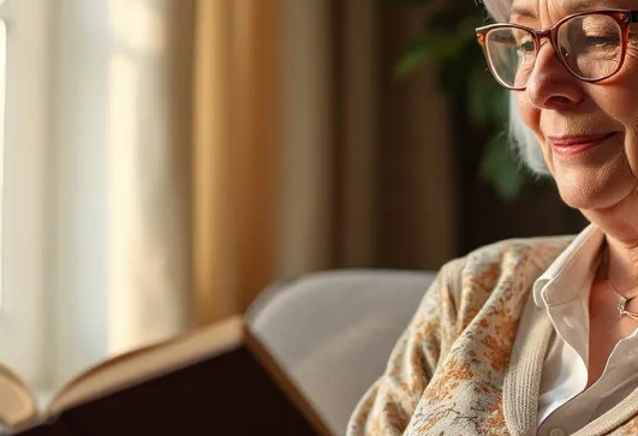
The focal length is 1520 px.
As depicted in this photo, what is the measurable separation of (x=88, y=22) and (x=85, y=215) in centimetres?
34

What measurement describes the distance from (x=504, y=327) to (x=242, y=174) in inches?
47.9

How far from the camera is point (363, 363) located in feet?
5.96

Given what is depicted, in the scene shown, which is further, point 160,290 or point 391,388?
point 160,290

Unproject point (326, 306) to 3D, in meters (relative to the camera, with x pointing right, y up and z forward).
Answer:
(0.01, -0.11, 1.90)

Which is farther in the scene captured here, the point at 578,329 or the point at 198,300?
the point at 198,300

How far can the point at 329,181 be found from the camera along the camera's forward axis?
2774 mm

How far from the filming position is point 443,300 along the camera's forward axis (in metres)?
1.53

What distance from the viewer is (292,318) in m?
1.91

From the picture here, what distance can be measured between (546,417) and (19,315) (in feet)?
4.95

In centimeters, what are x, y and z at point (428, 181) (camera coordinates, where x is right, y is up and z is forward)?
(21, 7, 295)

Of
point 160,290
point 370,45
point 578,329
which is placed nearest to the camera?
point 578,329

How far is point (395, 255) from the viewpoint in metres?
3.01

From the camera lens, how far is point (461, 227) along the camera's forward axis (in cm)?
306

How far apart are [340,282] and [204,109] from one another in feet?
2.36

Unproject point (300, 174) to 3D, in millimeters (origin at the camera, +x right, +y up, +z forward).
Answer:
(-32, 77, 2728)

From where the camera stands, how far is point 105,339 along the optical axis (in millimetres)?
2626

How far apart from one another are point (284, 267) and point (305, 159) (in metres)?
0.21

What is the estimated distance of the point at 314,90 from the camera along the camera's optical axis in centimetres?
276

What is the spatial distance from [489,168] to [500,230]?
1.76 feet

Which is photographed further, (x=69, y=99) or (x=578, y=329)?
(x=69, y=99)

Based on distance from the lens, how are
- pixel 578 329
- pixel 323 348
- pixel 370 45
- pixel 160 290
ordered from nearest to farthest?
pixel 578 329 → pixel 323 348 → pixel 160 290 → pixel 370 45

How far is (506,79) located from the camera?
159 centimetres
